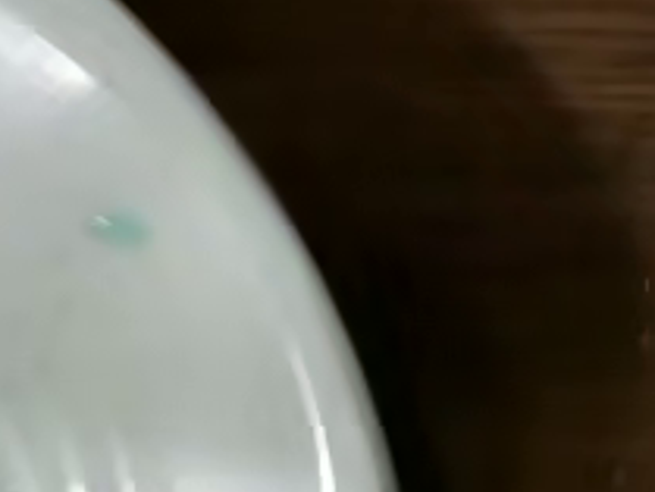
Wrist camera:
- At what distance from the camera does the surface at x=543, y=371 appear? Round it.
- approximately 13 centimetres
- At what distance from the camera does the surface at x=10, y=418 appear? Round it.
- approximately 15 centimetres
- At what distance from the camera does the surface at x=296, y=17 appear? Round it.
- approximately 13 centimetres
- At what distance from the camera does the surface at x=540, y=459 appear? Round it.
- approximately 13 centimetres
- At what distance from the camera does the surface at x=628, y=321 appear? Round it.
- approximately 12 centimetres
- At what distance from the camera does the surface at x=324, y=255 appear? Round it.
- approximately 14 centimetres
